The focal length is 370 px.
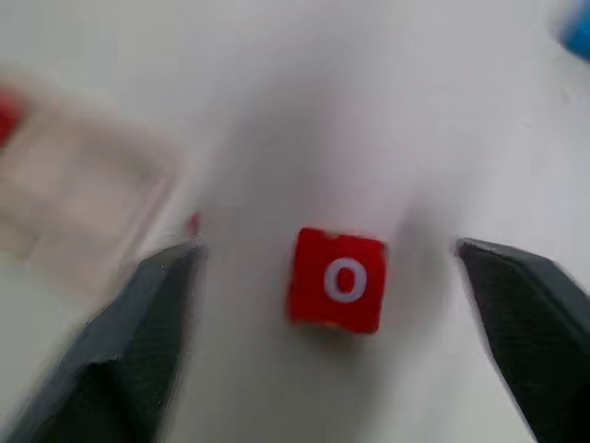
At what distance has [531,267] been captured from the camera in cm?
7.3

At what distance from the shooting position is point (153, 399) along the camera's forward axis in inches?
2.60

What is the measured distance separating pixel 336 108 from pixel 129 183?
8.8 centimetres

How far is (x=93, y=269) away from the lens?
0.438 feet

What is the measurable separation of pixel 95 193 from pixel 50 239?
0.024 m

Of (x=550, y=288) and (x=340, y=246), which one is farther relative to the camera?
(x=340, y=246)

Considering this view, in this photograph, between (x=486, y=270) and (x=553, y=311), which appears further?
(x=486, y=270)

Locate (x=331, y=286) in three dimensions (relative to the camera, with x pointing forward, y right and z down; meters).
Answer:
(0.113, 0.012, 0.020)

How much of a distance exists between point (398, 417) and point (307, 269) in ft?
0.192

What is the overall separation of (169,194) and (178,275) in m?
0.069

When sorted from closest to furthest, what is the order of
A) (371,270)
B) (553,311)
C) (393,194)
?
(553,311) < (371,270) < (393,194)

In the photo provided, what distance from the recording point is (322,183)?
14.4 centimetres

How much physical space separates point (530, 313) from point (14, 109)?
0.185 m

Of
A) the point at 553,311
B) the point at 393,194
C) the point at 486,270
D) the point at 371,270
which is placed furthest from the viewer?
the point at 393,194

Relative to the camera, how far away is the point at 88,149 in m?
0.142

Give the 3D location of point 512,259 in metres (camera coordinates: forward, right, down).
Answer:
(0.077, 0.047, 0.008)

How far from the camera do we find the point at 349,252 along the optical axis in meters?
0.103

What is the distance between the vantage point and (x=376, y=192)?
14.2cm

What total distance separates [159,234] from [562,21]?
7.61 inches

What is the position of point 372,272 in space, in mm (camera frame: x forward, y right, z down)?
(110, 25, 16)

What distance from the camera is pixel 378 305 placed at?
11.0 centimetres

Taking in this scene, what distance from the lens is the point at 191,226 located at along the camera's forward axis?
139 millimetres

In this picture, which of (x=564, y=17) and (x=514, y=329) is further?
(x=564, y=17)
